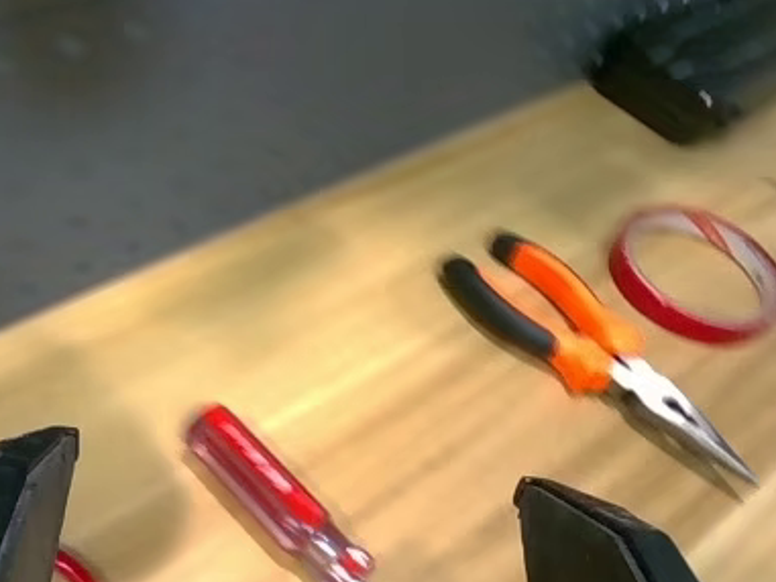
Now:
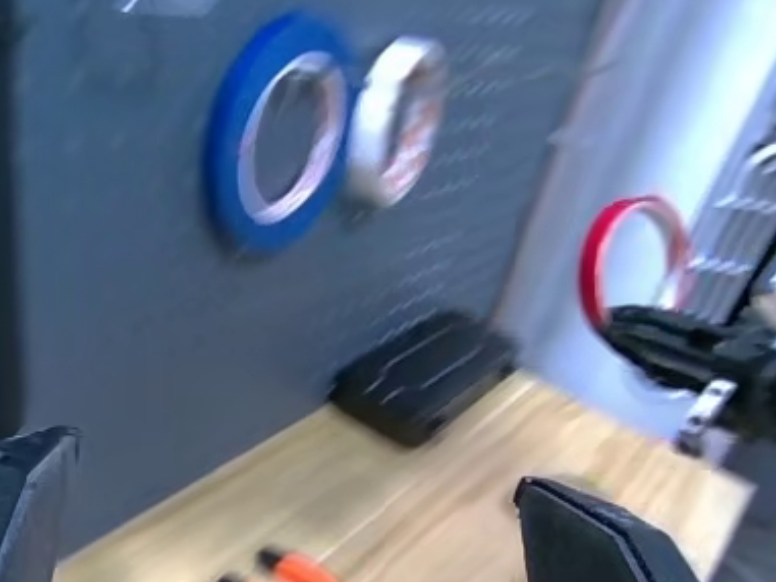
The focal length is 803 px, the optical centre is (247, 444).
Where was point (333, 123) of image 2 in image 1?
out of view
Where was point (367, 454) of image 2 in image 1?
[632, 146]
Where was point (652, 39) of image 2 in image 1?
out of view
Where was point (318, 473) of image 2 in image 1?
[572, 158]
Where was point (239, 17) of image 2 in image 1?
out of view
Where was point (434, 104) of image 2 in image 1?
out of view
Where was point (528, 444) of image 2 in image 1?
out of view
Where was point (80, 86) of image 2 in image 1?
out of view
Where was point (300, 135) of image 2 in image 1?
out of view
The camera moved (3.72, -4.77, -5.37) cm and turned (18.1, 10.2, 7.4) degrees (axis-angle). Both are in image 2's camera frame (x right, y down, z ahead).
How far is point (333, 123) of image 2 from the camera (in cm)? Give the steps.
Same point in image 1: out of view, so can't triangulate
Estimated depth: about 43.2 cm
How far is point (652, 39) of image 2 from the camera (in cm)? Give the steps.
Same point in image 1: out of view, so can't triangulate
Estimated depth: about 80.4 cm
